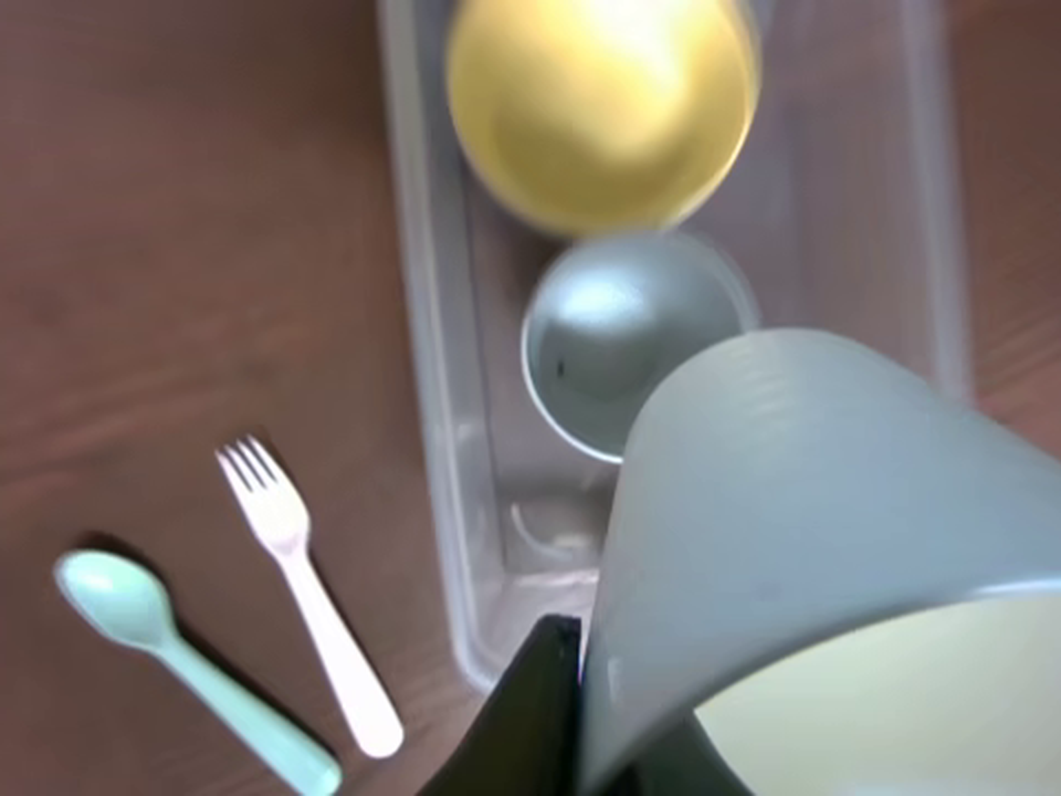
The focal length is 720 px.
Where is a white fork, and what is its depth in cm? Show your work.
Location: (270, 500)
Edge pixels: (240, 441), (393, 750)
Apparent size = sqrt((393 - 240)^2 + (750 - 441)^2) = 345 px
Actual size: about 16.1 cm
Distance = focal length * actual size / apparent size = 720 * 16.1 / 345 = 33.6 cm
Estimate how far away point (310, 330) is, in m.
0.331
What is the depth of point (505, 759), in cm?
6.1
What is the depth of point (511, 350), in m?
0.337
